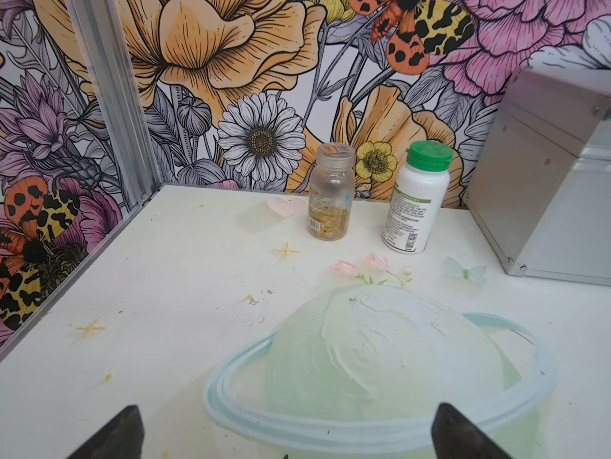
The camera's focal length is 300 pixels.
Do the fingers need to come up or go down in the wrist cam's view to aim at the cap near 430,155? -> up
